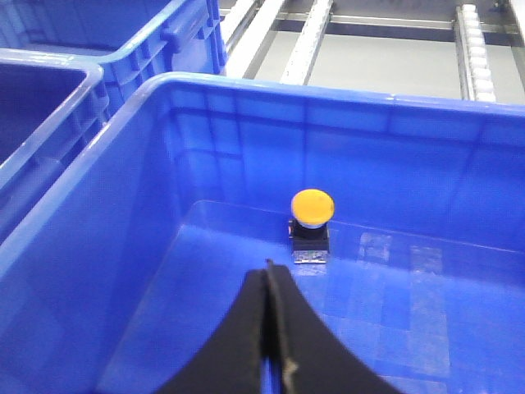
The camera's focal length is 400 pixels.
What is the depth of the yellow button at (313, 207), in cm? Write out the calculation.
Physical span ≈ 3.6 cm
Edge pixels: (291, 207), (334, 207)
Apparent span = 334 − 291 = 43 px
Distance from the camera = focal length × physical span ÷ apparent span = 400 × 3.6 ÷ 43 = 33.5 cm
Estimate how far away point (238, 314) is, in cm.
8.7
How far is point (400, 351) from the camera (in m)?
0.330
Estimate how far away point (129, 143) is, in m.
0.317
